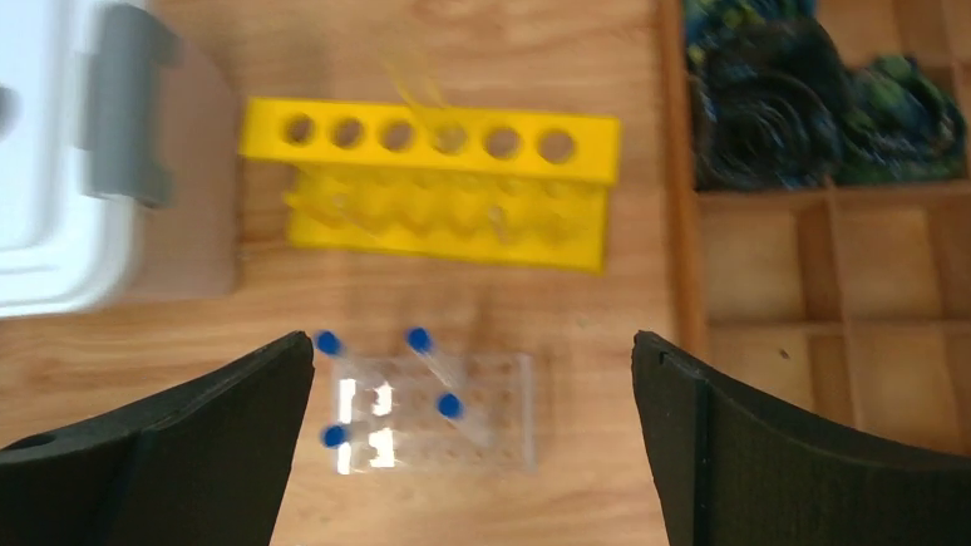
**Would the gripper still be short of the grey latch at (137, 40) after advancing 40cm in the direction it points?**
No.

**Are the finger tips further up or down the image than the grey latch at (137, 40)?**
Down.

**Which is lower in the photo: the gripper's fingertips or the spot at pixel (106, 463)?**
The spot at pixel (106, 463).

